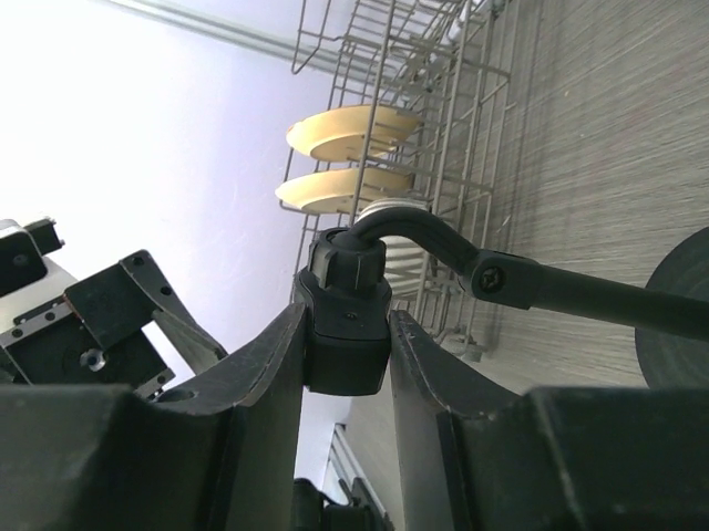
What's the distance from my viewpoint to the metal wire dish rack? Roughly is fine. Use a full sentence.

The z-distance from the camera to the metal wire dish rack is 75 centimeters.

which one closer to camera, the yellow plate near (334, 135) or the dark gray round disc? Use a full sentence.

Of the yellow plate near (334, 135) and the dark gray round disc, nearest the camera position is the dark gray round disc.

